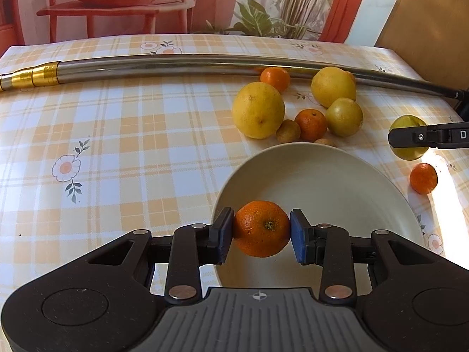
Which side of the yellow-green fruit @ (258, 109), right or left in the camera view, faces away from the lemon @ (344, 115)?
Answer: left
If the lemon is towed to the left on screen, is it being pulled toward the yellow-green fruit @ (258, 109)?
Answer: yes
